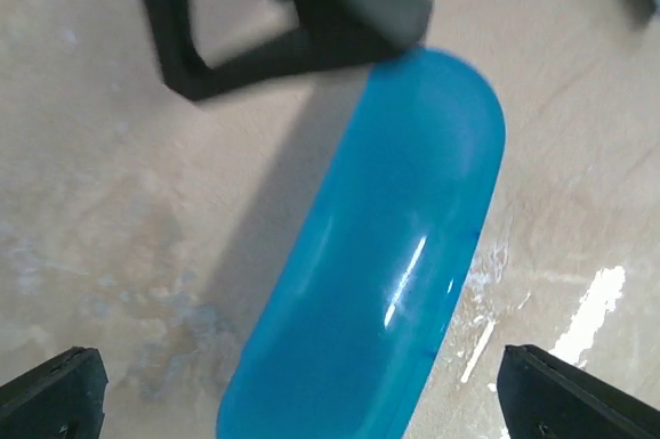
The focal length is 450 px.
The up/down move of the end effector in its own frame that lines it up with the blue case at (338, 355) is 36 millimetres down.
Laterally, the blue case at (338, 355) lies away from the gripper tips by 12 millimetres right.
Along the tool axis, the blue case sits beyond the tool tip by 43 millimetres.
